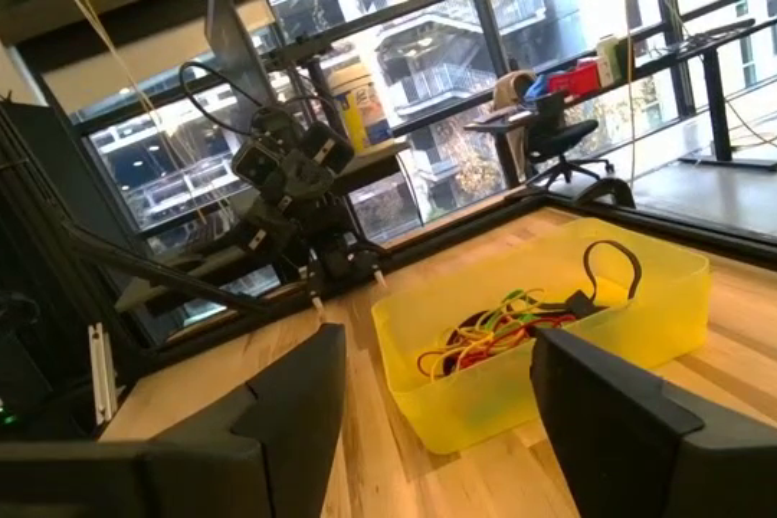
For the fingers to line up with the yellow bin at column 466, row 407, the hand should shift 3.6 cm right.
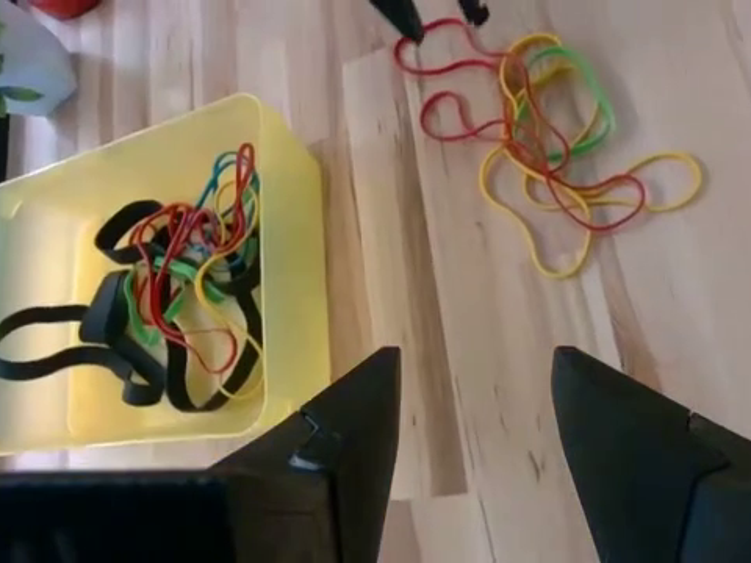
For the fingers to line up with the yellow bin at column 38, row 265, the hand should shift 32.2 cm left.
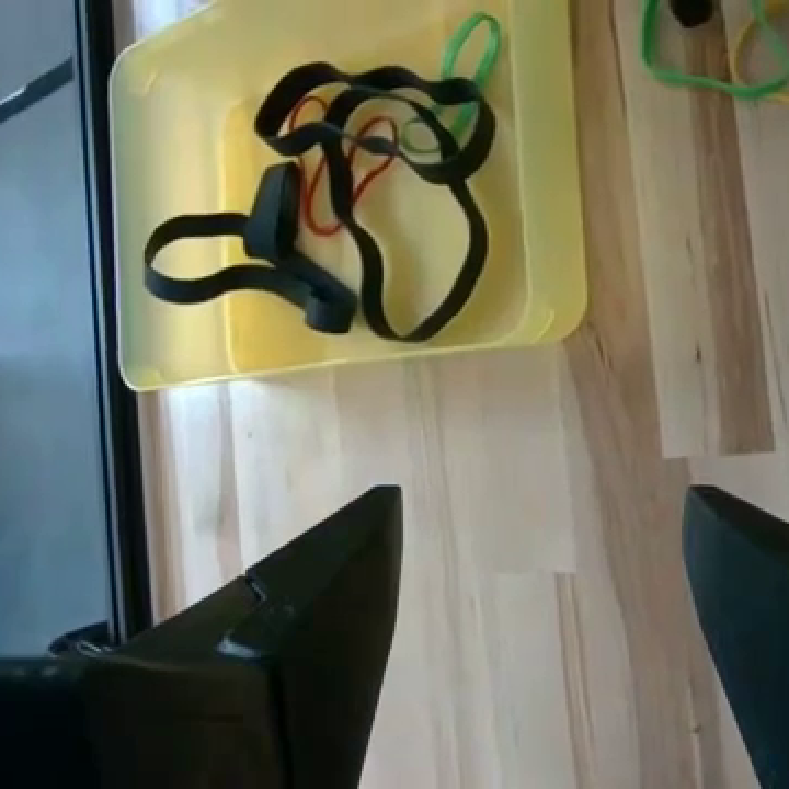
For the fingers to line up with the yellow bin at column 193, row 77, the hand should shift 18.5 cm left.
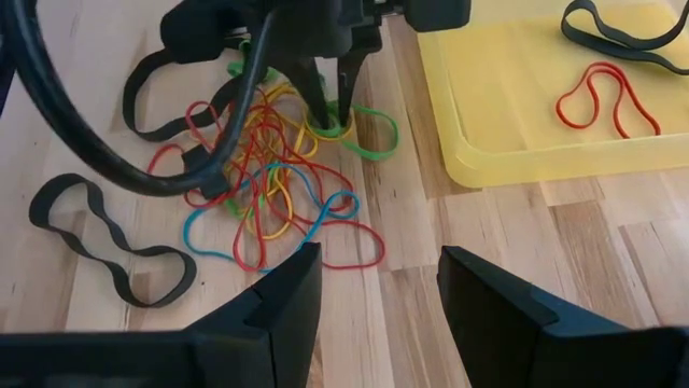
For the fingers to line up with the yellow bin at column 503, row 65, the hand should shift 12.3 cm right.
